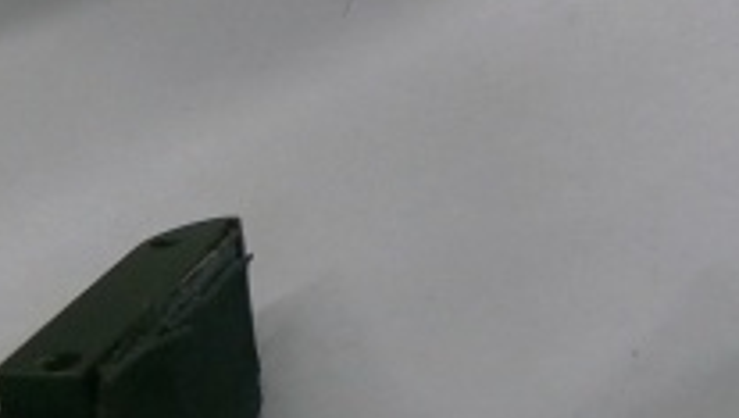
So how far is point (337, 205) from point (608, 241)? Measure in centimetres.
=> 3.9
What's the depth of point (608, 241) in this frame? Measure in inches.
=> 4.1
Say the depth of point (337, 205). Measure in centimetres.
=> 11.4
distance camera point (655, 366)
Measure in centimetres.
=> 9.5
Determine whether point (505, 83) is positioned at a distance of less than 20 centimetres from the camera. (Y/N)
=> Y
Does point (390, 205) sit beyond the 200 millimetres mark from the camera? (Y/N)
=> N
